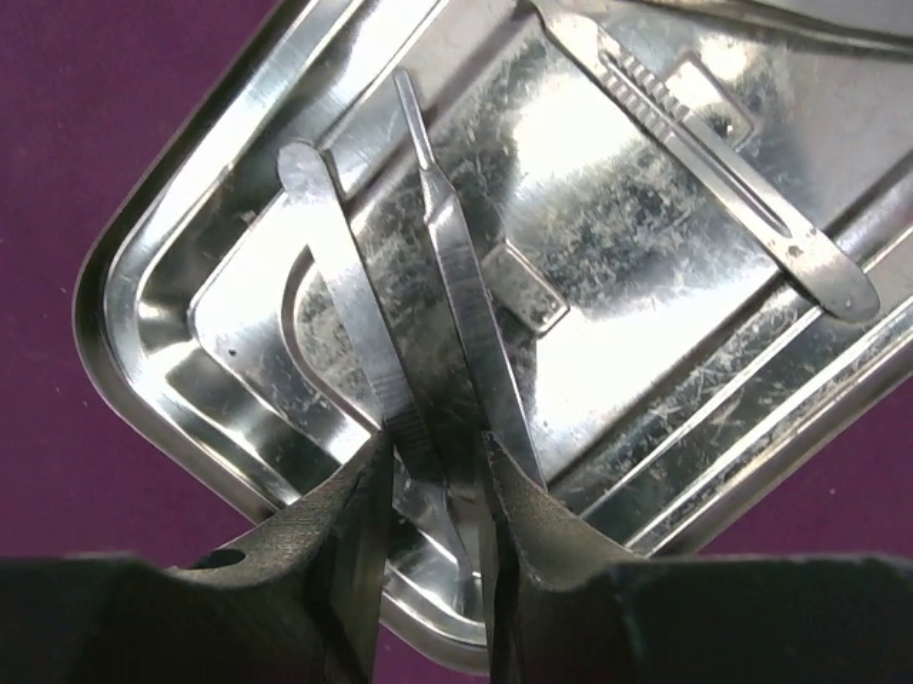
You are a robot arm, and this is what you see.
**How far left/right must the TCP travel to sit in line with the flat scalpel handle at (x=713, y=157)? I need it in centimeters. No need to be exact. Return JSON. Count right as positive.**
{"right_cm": 7}

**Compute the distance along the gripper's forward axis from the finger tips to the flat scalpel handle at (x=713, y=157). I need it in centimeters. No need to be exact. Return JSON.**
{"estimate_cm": 4}

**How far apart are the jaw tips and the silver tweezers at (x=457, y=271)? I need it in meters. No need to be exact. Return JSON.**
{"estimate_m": 0.04}

